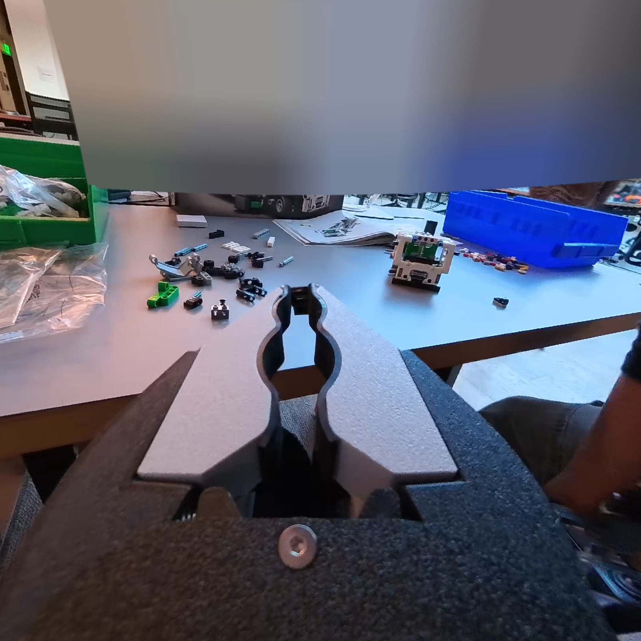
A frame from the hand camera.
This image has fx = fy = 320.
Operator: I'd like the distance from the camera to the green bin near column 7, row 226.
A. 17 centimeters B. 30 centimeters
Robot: B
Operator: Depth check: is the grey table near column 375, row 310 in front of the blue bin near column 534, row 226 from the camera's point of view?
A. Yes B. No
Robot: A
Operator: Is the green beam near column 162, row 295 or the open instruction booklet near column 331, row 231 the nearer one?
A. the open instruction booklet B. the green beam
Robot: B
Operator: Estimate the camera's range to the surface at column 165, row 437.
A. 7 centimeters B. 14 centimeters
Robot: A
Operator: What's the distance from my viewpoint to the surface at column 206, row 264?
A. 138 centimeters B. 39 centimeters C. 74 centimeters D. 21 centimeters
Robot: B
